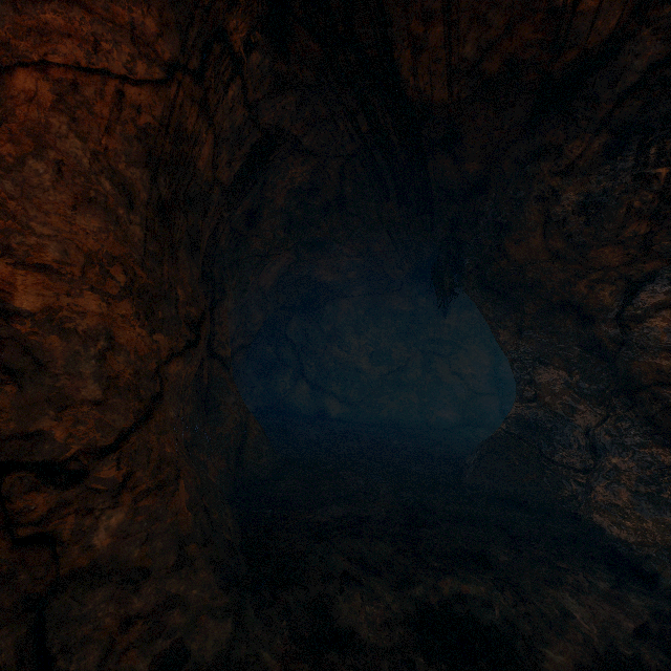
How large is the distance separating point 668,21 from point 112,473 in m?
5.10

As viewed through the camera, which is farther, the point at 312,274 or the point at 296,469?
the point at 312,274

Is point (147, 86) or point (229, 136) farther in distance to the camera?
point (229, 136)

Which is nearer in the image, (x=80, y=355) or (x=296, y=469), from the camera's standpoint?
(x=80, y=355)

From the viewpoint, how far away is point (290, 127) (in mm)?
4250

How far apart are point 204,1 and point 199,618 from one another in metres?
4.12

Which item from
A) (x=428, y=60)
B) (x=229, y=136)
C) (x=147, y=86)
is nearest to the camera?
(x=147, y=86)

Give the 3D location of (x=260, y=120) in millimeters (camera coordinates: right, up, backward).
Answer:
(-837, 2407, -3748)

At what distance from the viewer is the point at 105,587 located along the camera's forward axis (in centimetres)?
191

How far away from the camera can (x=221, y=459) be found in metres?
4.59

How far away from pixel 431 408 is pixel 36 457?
1060 cm

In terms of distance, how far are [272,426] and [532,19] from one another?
831 cm

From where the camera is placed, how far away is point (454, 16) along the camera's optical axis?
257 centimetres

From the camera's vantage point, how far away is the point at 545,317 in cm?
532

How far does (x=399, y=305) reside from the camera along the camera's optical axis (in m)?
10.9

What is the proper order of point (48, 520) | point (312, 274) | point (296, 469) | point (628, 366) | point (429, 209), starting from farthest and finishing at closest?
point (312, 274)
point (429, 209)
point (296, 469)
point (628, 366)
point (48, 520)

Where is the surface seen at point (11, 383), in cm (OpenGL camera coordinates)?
(-179, -26, -185)

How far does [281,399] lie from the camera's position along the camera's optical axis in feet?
35.3

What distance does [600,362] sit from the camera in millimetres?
4543

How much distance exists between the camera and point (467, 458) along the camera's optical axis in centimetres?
631

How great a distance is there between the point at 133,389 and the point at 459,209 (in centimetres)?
570

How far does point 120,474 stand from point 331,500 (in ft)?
10.5

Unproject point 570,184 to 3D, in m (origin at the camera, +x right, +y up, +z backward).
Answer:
(2.68, 1.73, -3.83)
